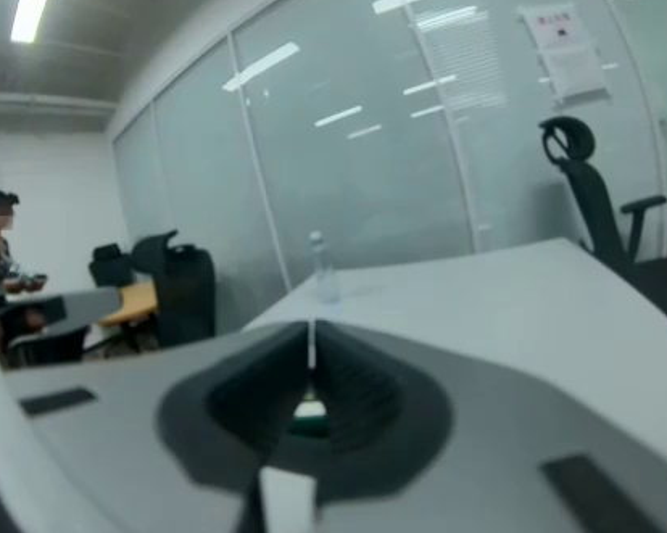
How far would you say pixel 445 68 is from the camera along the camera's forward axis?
0.79m

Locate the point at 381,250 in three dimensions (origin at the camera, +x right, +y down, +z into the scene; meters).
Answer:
(0.242, -0.078, 1.227)

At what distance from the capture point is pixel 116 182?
209.2 centimetres

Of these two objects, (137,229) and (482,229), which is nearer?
(482,229)

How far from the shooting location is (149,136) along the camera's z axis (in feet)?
5.30

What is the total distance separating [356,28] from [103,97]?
3.32 m

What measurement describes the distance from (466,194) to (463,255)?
0.29m

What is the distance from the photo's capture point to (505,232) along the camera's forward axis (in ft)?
3.23

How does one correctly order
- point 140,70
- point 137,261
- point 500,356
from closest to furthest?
1. point 500,356
2. point 137,261
3. point 140,70

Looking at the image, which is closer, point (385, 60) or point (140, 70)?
point (385, 60)

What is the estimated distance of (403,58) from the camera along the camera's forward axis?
83.3 centimetres

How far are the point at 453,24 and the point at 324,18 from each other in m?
0.67

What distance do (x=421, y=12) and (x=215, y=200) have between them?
5.530 feet

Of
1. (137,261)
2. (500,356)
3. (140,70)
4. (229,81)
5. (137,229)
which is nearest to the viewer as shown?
(500,356)

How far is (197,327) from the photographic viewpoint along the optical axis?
80.1 cm

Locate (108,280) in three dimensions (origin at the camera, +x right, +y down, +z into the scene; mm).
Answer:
(-2335, 287, 1988)

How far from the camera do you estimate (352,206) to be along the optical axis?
1.20 meters

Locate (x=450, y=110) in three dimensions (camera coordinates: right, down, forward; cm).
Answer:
(53.6, -65.6, 86.7)

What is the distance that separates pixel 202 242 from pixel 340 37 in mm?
1691

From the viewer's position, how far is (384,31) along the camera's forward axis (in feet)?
2.62

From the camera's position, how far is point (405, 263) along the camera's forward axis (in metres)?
1.21

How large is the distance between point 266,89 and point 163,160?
121.2 cm

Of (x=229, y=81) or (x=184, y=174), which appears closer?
(x=229, y=81)
